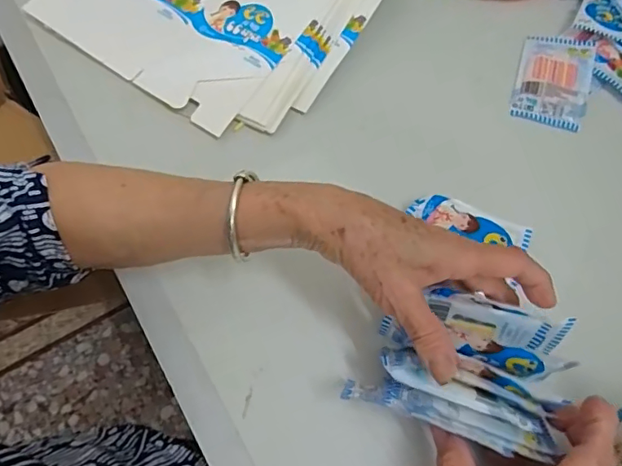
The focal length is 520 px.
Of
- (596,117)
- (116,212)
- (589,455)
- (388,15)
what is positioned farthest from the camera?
(388,15)

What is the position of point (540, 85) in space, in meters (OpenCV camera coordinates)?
(0.214, -0.137, 0.471)

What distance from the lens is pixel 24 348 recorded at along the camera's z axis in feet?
3.455

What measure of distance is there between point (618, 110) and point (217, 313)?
1.302ft

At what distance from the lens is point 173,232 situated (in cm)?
31.3

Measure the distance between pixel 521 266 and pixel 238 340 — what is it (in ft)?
0.671

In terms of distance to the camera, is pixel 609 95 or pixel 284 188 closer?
pixel 284 188

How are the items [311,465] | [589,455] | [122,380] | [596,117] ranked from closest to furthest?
[589,455], [311,465], [596,117], [122,380]

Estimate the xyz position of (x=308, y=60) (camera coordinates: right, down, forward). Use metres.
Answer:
(-0.002, -0.157, 0.474)

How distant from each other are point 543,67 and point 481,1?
0.105 m

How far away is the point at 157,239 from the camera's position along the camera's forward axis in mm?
318

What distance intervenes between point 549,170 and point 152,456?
410 millimetres

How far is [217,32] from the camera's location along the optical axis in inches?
19.35

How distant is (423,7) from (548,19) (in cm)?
12.8

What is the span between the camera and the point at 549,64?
485 millimetres

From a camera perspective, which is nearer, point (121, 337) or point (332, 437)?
point (332, 437)

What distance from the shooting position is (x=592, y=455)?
0.263 m

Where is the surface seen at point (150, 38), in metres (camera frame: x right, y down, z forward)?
(-0.150, -0.183, 0.499)

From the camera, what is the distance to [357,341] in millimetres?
379

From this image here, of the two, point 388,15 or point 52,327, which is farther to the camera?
point 52,327

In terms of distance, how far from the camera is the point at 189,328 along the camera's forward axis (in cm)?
38.5

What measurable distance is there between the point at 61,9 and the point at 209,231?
34.9 centimetres

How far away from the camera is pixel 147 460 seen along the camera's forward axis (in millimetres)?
418
